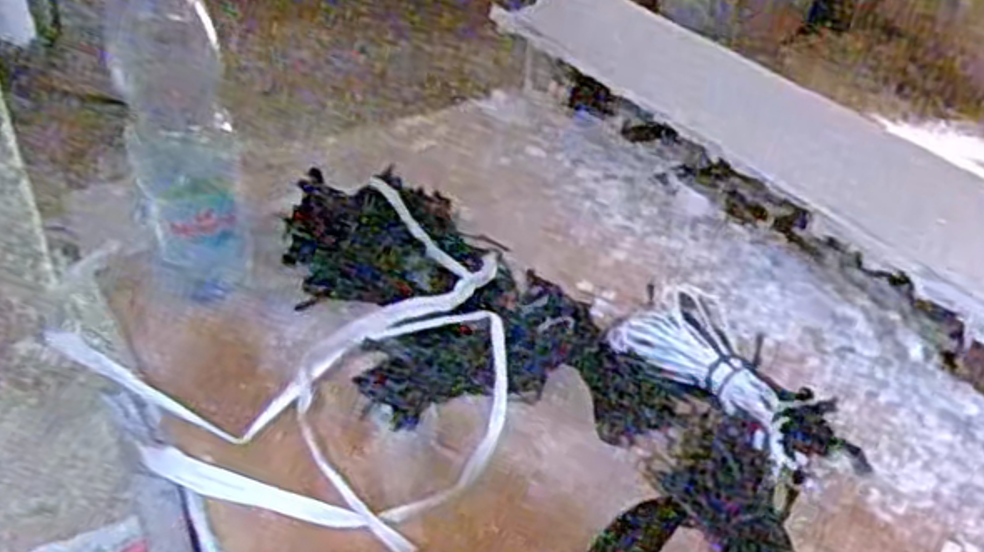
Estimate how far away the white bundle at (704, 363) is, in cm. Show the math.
Edge pixels: (618, 321), (804, 463)
Physical size ≈ 13.5 cm
Size in the image = √((804 - 618)² + (463 - 321)²) = 234 px
Focal length ≈ 1070 px
Depth = focal length × physical size / size in the image = 1070 × 13.5 / 234 = 61.7 cm
